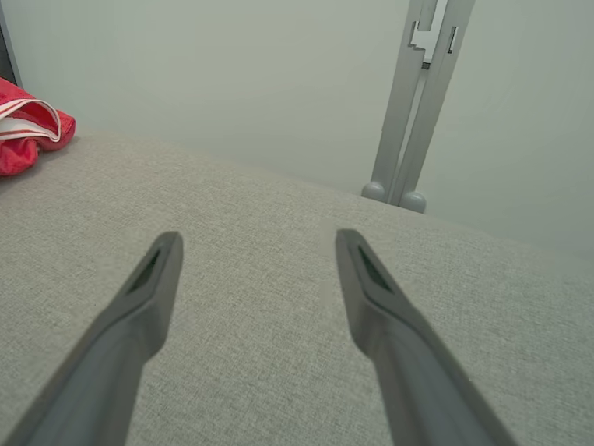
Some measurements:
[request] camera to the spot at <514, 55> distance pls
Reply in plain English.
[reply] That's 0.542 m.
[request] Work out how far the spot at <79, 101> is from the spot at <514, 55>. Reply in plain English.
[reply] Roughly 0.920 m in a straight line.
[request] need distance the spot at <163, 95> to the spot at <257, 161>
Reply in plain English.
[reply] Looks like 0.256 m.
